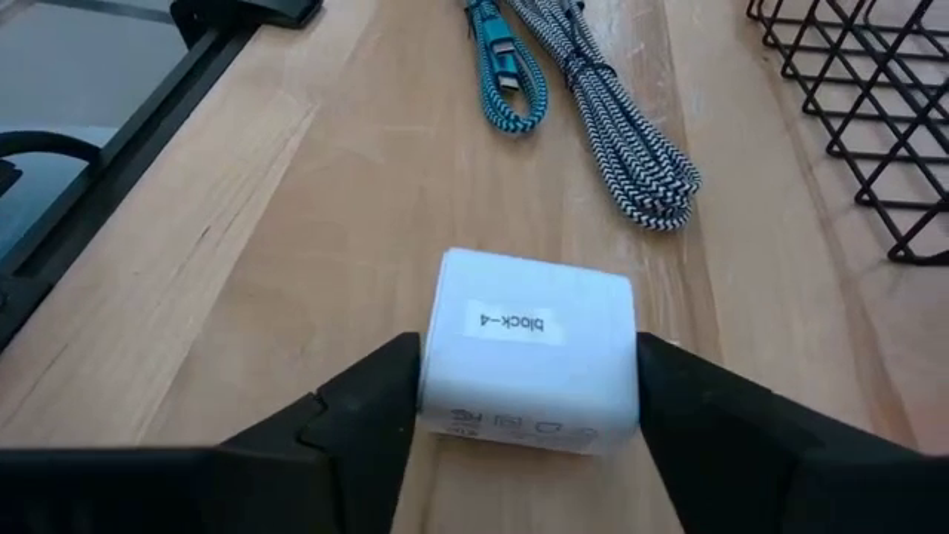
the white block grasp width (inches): 1.7
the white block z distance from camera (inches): 3.9
